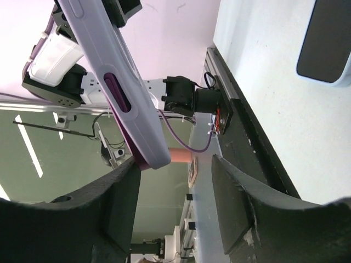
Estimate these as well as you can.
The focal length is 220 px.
1. Along the gripper's pointing direction, how far is the fingertip plane from the blue-rimmed phone at (329, 44)?
A. 0.164 m
B. 0.104 m
B
2. How far is the blue-rimmed phone at (329, 44) displaced sideways from the gripper fingers?
A. 0.140 m to the left
B. 0.140 m to the right
B
